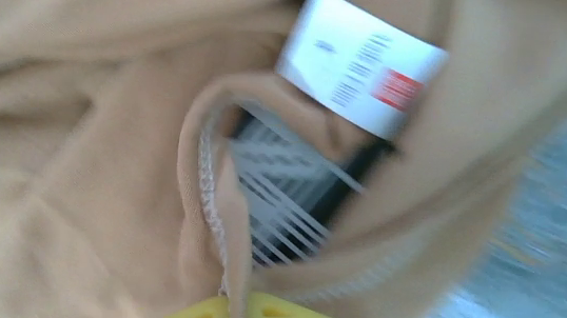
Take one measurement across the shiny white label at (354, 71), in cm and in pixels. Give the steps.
Actual size ~ 2.5 cm
Endpoints: (334, 111), (381, 20)
Apparent size = sqrt((381 - 334)**2 + (111 - 20)**2) = 102 px
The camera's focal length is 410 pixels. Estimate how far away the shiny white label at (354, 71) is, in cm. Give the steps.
Distance from the camera = focal length * actual size / apparent size = 410 * 2.5 / 102 = 10.0 cm
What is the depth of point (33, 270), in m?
0.123
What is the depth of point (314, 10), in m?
0.106
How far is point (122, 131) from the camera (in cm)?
12.1
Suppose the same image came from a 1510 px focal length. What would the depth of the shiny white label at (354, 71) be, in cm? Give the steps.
Distance from the camera = focal length * actual size / apparent size = 1510 * 2.5 / 102 = 37.0 cm
